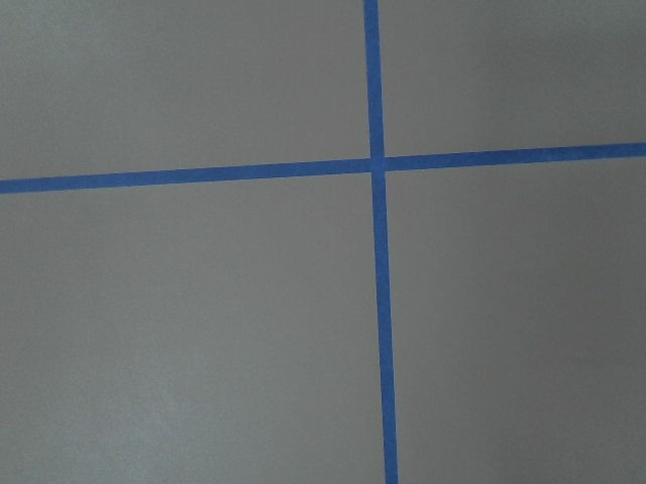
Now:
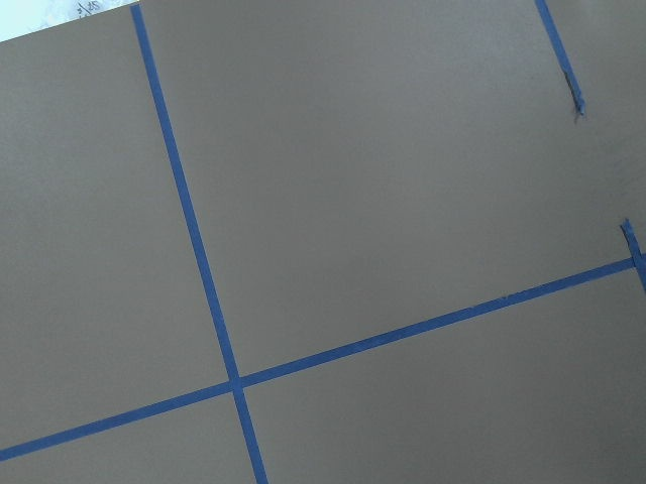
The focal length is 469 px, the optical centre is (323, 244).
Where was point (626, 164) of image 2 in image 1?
out of view
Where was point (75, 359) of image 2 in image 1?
[177, 78]
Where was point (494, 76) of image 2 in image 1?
out of view
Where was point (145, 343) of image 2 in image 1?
[273, 79]
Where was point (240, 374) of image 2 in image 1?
[386, 155]
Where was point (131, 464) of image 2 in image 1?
[227, 228]
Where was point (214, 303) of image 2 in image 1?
[376, 46]
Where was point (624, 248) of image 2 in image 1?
out of view
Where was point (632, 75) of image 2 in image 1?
out of view
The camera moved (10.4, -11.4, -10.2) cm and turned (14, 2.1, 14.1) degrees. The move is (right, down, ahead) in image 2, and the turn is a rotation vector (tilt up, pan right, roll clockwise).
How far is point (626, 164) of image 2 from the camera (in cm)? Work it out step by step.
In image 1: out of view, so can't triangulate
Estimated depth ≈ 46.2 cm
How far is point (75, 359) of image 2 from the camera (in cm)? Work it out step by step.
In image 1: (177, 78)
Lens distortion: small
Corrected for the turn = (177, 78) rotated by (-14, -2.1, -14.1) degrees = (144, 237)
Shift in y = 237 − 359 = -122 px
Pixels from centre = 237 − 244 = -7 px
Depth = (focal length × move down − pixels from centre × move ahead) / shift = (469 × (-11.4) − (-7) × (-10.2)) / (-122) = (-5346.6 − 71.4) / (-122) = -5418 / (-122) = 44.4 cm
